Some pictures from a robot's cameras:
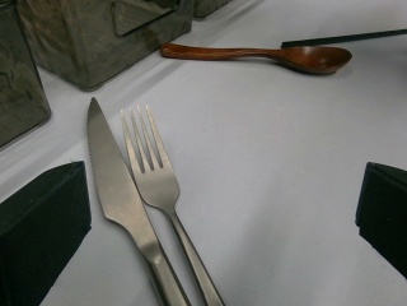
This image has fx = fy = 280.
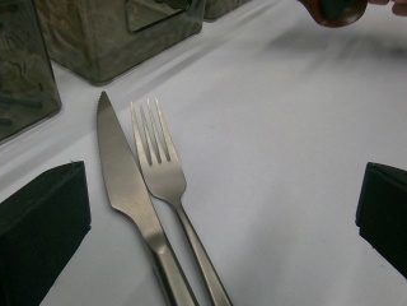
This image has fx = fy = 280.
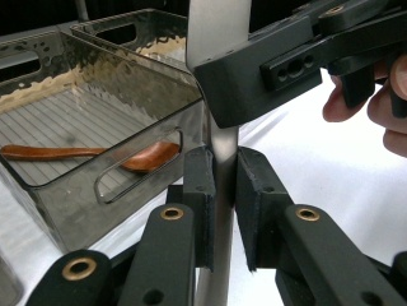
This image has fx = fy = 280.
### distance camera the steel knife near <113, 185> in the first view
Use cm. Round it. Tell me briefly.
Somewhere near 16 centimetres.

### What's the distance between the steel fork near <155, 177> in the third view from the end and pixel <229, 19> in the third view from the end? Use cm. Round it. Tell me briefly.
Close to 24 centimetres.

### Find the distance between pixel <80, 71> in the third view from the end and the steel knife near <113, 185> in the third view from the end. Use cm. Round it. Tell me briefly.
Around 10 centimetres.

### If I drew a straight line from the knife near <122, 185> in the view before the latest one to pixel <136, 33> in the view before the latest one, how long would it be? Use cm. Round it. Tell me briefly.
They're about 13 centimetres apart.

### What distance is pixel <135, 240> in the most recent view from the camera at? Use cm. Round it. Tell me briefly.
About 21 centimetres.

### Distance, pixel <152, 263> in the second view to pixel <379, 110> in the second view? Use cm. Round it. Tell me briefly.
Just about 23 centimetres.

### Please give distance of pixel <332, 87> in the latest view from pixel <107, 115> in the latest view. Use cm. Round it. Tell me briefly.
33 centimetres or so.

